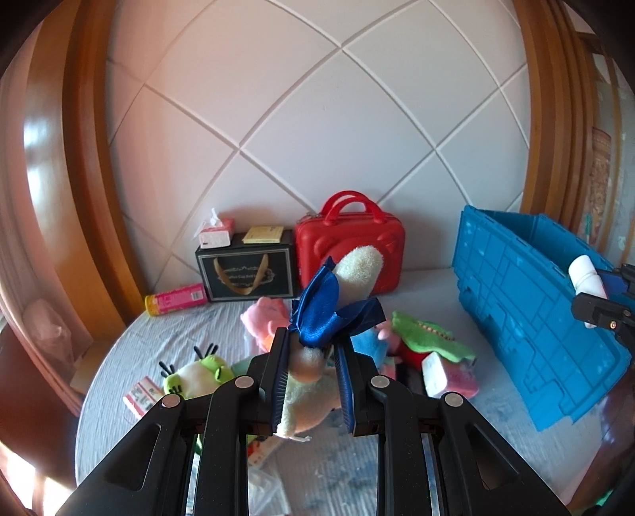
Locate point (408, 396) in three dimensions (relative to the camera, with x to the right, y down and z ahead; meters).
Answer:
(0.031, 0.041, 0.069)

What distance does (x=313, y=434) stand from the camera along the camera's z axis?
0.389 m

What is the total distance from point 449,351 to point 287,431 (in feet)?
1.337

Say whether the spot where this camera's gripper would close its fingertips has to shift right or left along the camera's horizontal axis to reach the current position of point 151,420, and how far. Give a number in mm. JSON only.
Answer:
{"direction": "left", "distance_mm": 49}

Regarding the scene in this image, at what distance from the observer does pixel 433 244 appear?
82.4 cm

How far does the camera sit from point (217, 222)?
62.1 centimetres

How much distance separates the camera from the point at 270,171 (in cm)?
65.8

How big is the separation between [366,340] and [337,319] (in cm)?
34.8

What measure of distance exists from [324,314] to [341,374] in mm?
25

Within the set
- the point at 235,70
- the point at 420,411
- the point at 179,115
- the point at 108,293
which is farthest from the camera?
the point at 108,293

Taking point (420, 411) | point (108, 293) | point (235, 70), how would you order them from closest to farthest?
point (420, 411) < point (235, 70) < point (108, 293)

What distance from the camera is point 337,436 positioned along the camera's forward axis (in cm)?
38.3

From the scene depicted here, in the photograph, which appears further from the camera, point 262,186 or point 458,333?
point 262,186

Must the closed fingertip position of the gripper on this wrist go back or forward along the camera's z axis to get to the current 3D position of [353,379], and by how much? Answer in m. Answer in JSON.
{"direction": "back", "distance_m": 0.050}

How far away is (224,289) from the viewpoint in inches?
27.73

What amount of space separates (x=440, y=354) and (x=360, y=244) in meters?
0.333

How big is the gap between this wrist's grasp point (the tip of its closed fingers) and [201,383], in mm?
371

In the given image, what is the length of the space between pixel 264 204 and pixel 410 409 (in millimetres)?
714

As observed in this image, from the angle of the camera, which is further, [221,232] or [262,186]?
[262,186]

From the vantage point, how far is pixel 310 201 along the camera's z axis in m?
0.718

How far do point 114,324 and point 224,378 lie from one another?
70.8cm

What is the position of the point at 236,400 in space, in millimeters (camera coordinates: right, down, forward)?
(-25, 41, 68)

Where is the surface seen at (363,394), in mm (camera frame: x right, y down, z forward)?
(17, 41, 74)

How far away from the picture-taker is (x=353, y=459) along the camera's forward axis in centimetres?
33.9

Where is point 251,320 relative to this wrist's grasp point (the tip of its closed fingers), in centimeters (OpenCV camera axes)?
(-12.7, 6.5, 35.5)

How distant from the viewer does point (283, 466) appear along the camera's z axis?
33.2 centimetres

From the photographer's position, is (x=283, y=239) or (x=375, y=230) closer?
(x=375, y=230)
